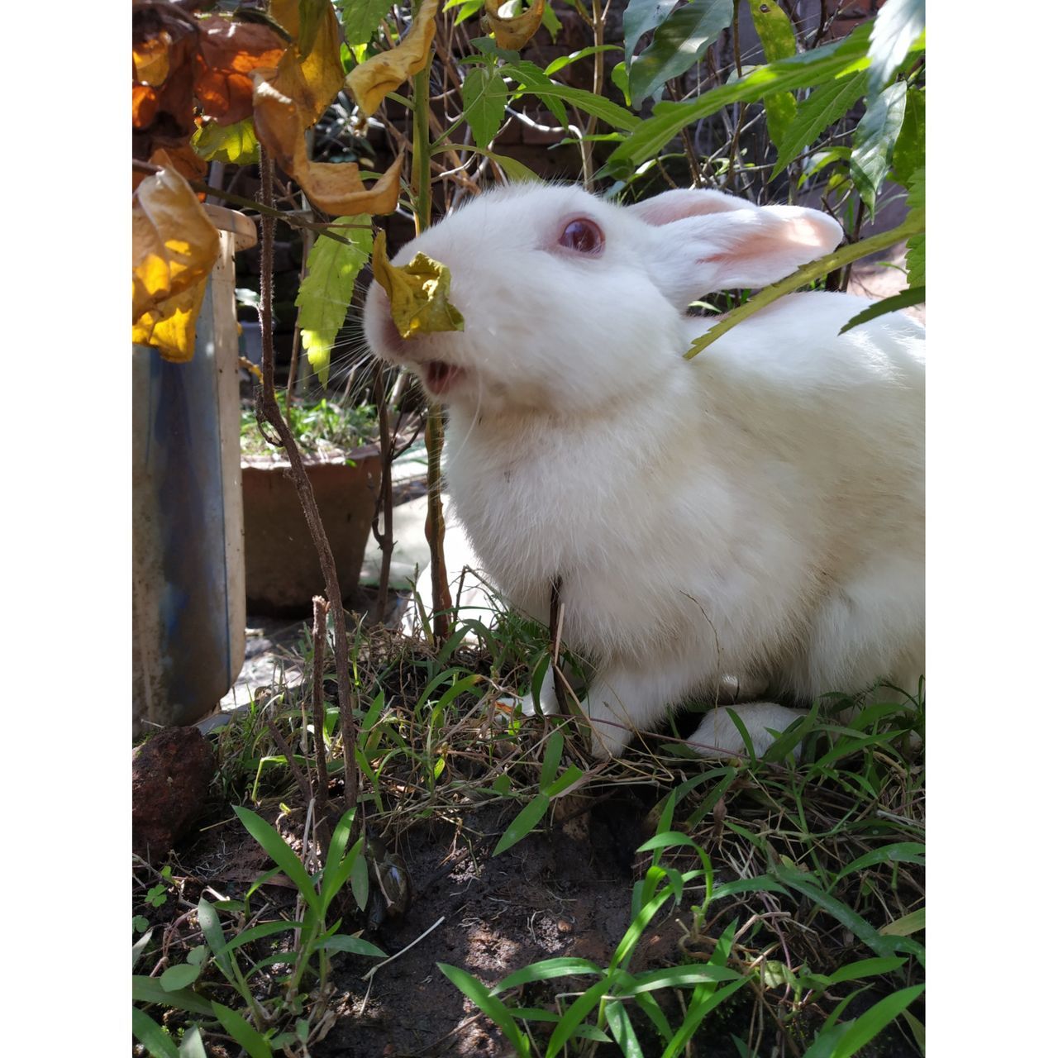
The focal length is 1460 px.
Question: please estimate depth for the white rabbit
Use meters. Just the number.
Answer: 0.768

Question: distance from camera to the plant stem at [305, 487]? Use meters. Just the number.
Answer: 0.669

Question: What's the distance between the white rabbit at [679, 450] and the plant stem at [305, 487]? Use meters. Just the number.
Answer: 0.208

